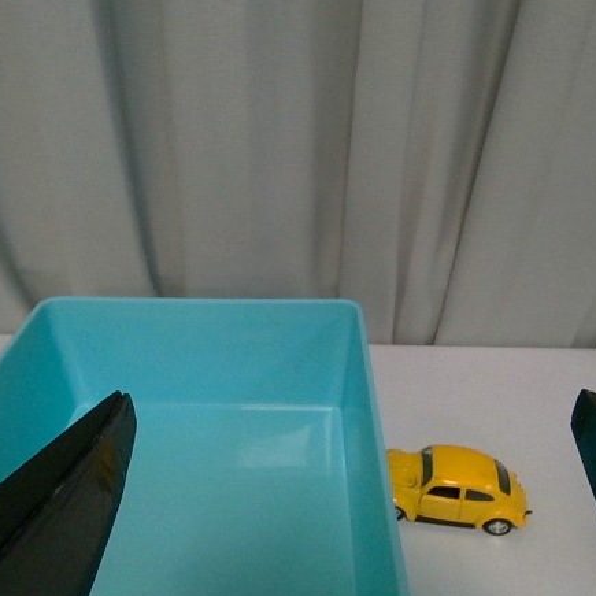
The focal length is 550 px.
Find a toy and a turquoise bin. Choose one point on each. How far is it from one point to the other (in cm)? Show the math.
Toy: at (450, 485), depth ≈ 34.5 cm
Turquoise bin: at (258, 496), depth ≈ 38.1 cm
Gap in the image plane ≈ 12.6 cm
Depth gap = 38.1 - 34.5 = 3.6 cm
Straight-line distance = √(gap in the image plane² + depth gap²) = √(12.6² + 3.6²) = 13.1 cm
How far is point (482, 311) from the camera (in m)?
0.503
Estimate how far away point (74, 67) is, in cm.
37.8
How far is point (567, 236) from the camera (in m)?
0.448
